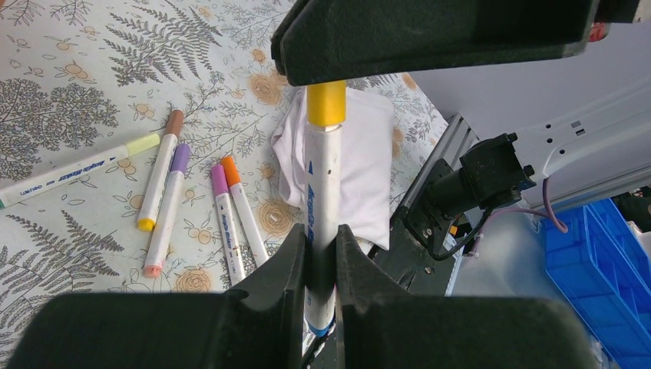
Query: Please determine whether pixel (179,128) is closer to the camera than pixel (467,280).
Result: yes
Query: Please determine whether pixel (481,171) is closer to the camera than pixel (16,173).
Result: no
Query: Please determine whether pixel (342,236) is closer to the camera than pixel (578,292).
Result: yes
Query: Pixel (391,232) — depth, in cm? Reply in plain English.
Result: 44.2 cm from the camera.
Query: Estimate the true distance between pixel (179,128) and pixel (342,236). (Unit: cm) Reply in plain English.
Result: approx 25.0 cm
